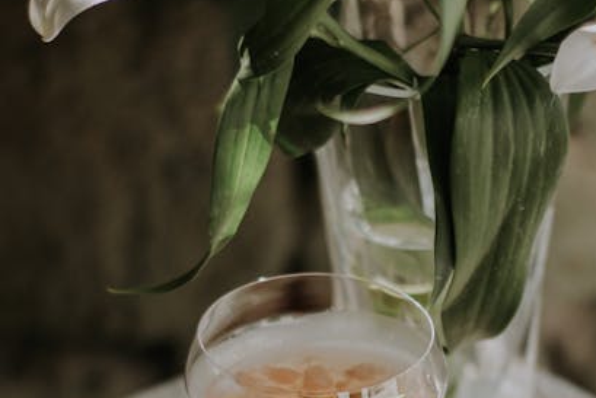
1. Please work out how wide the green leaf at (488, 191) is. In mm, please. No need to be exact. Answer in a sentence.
The physical width of the green leaf at (488, 191) comes out to 42 mm.
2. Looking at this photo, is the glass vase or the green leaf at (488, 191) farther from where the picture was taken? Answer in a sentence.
Of the pair the glass vase and the green leaf at (488, 191), the one farther out is the glass vase.
